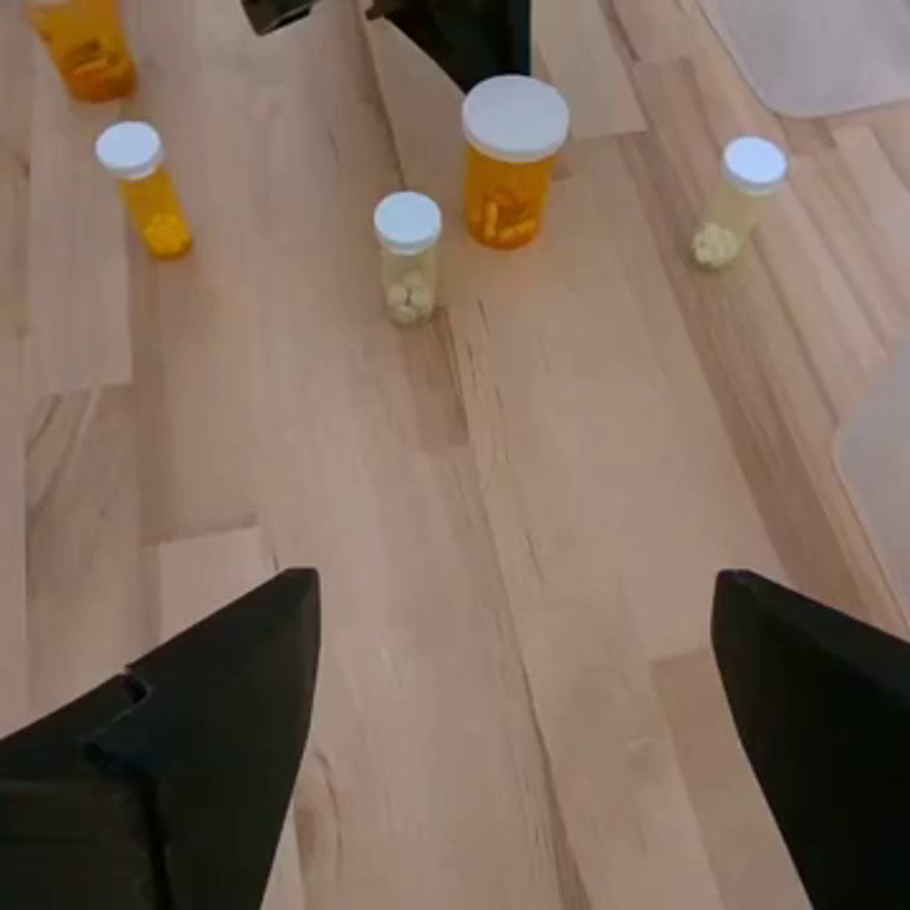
After spinning the image a half circle, would the bottle near (132, 142) lie left or right of centre?
Right
If the gripper's shell got scuffed by the bottle near (132, 142), which side, left or right in the camera's view, would the scuff least likely be on?
Right
